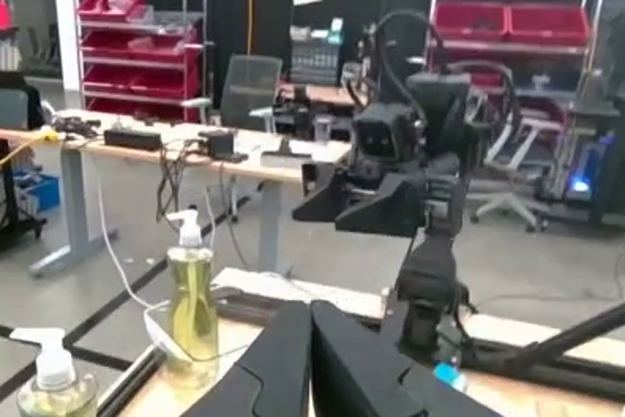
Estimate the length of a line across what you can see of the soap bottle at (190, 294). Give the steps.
Physical span: about 24.0 cm
Edge pixels: (190, 210), (190, 387)
Apparent span = 387 - 210 = 177 px
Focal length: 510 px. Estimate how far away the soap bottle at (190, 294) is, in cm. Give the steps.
Depth = focal length * physical span / apparent span = 510 * 24.0 / 177 = 69.2 cm
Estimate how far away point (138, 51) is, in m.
4.920
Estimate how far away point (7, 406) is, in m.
1.843
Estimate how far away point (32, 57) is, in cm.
564.7
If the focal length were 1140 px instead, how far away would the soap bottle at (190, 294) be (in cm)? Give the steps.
Depth = focal length * physical span / apparent span = 1140 * 24.0 / 177 = 154.6 cm
